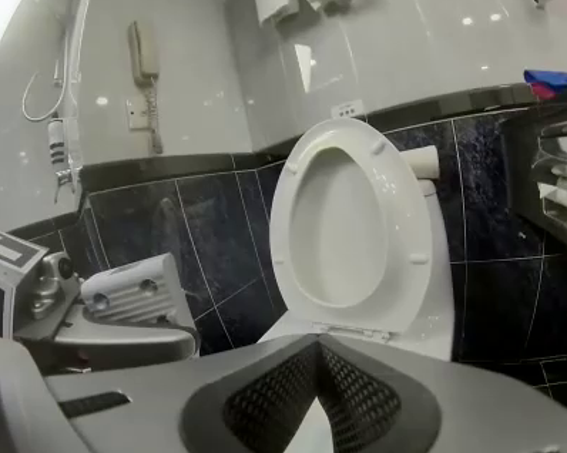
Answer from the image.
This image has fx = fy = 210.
* **point <173, 279> distance to camera (cm):** 15.5
* **point <160, 301> distance to camera (cm):** 14.3
* **point <235, 84> distance to camera (cm):** 77.1
* **point <187, 154> distance to camera (cm):** 62.1
* **point <396, 232> distance to camera (cm):** 32.2
* **point <409, 128> distance to camera (cm):** 48.3
